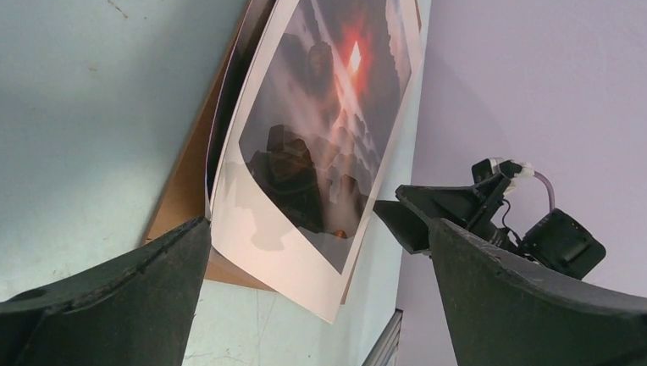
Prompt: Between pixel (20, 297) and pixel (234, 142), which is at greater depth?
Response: My answer is pixel (234, 142).

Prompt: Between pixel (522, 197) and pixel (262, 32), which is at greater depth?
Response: My answer is pixel (522, 197).

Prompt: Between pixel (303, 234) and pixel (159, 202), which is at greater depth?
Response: My answer is pixel (303, 234).

